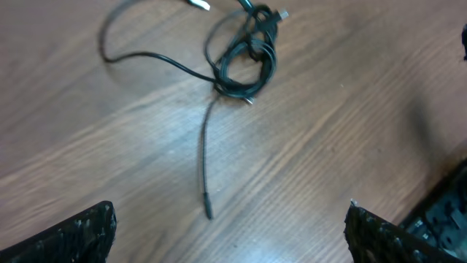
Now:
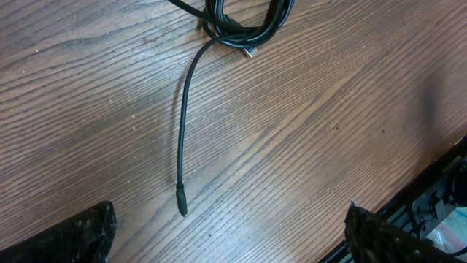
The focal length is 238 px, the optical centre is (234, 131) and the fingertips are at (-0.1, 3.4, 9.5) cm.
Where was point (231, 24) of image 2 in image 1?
[234, 84]
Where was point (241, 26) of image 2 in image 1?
[242, 84]
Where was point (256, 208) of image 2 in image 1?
[272, 222]
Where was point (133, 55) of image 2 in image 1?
[171, 112]
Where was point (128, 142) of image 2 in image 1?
[169, 170]
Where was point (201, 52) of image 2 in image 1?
[216, 104]
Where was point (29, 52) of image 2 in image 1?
[110, 116]
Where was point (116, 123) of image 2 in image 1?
[161, 158]
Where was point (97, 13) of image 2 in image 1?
[149, 89]
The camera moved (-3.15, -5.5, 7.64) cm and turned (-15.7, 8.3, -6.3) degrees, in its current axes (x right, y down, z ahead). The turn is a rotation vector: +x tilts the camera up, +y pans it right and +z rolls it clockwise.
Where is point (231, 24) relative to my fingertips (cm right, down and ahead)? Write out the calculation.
In image 1: (234, 84)
Lens distortion: small
Without the rotation = (234, 84) rotated by (15.7, -8.3, 6.3) degrees = (207, 8)
Parallax in x = 207 - 231 = -24 px
Pixels from centre = 207 - 234 = -27 px
Depth = (focal length * move right - pixels from centre * move ahead) / parallax = (238 * (-3.15) - (-27) * 7.64) / (-24) = (-749.7 - (-206.28)) / (-24) = -543.42 / (-24) = 22.6 cm
Right of the camera = (x - centre x) * depth / focal length = (231 - 234) * 22.6 / 238 = -0.3 cm
Down from the camera = (y - centre y) * depth / focal length = (24 - 131) * 22.6 / 238 = -10.2 cm
From the fingertips = (right, down, depth) - fingertips = (-0.3, -10.2, 22.6) - (-0.1, 3.4, 9.5) = (-0.2, -13.6, 13.1) cm
Between the fingers? no
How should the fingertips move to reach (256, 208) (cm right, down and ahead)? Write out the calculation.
In image 1: (272, 222)
Lens distortion: small
Without the rotation = (272, 222) rotated by (15.7, -8.3, 6.3) degrees = (230, 154)
Parallax in y = 154 - 208 = -54 px
Pixels from centre = 154 - 131 = 23 px
Depth = (focal length * move down - pixels from centre * move ahead) / parallax = (238 * (-5.5) - 23 * 7.64) / (-54) = (-1309 - 175.72) / (-54) = -1484.72 / (-54) = 27.5 cm
Right of the camera = (x - centre x) * depth / focal length = (256 - 234) * 27.5 / 238 = 2.5 cm
Down from the camera = (y - centre y) * depth / focal length = (208 - 131) * 27.5 / 238 = 8.9 cm
From the fingertips = (right, down, depth) - fingertips = (2.5, 8.9, 27.5) - (-0.1, 3.4, 9.5) = (2.6, 5.5, 18.0) cm
Between the fingers? no
